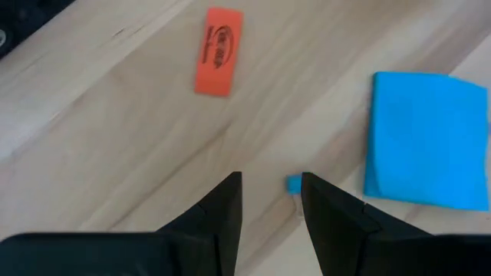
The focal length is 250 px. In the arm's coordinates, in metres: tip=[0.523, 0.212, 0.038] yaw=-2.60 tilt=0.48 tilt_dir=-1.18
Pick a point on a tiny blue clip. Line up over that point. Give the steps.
Tiny blue clip: pixel (294, 184)
Going straight down, the gripper lands at: (260, 178)
Offset right in the picture ≈ 0.019 m
Offset up in the picture ≈ -0.003 m
Picture right, in the arm's axes = (cos(yaw), sin(yaw)) = (cos(-2.60), sin(-2.60)) = (-0.857, -0.516)
Picture up, in the arm's axes = (-sin(yaw), cos(yaw)) = (0.516, -0.857)
Move = offset right × picture right + offset up × picture up = 0.019 × (-0.857, -0.516) + (-0.003) × (0.516, -0.857) = (-0.018, -0.007) m
New position = tip + move = (0.523, 0.212) + (-0.018, -0.007) = (0.505, 0.205) m
Distance to move = √((-0.018)² + (-0.007)²) = 0.019 m
Already lined up (within 0.02 m)? 0.019 < 0.02, so yes
